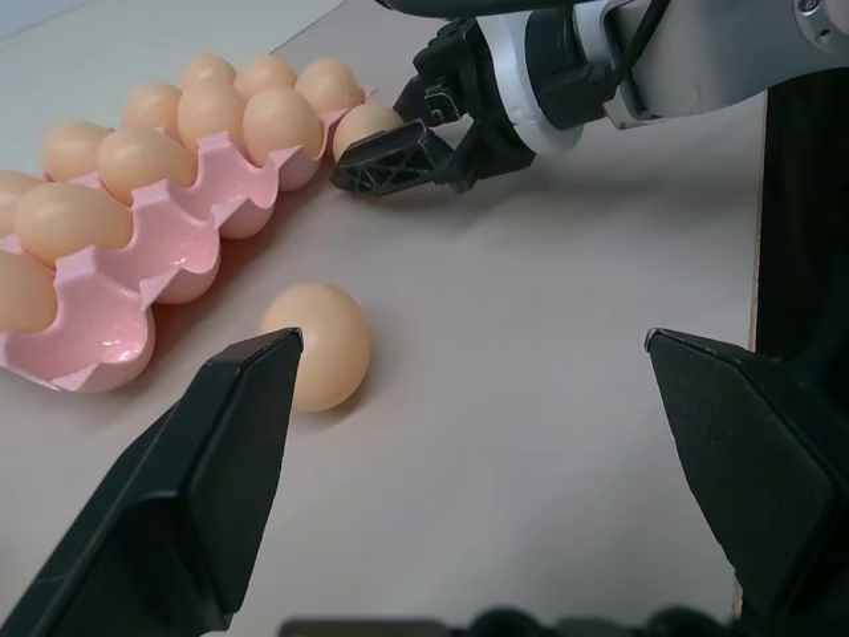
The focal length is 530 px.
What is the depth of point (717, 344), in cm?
8.7
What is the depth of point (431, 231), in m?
0.252
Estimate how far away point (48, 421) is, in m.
0.198
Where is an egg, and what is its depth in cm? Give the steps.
Position in the image: (332, 321)
Endpoints: (296, 285), (346, 398)
Apparent size = sqrt((346 - 296)^2 + (398 - 285)^2) = 124 px
Physical size ≈ 4.3 cm
Depth = focal length * physical size / apparent size = 530 * 4.3 / 124 = 18.4 cm
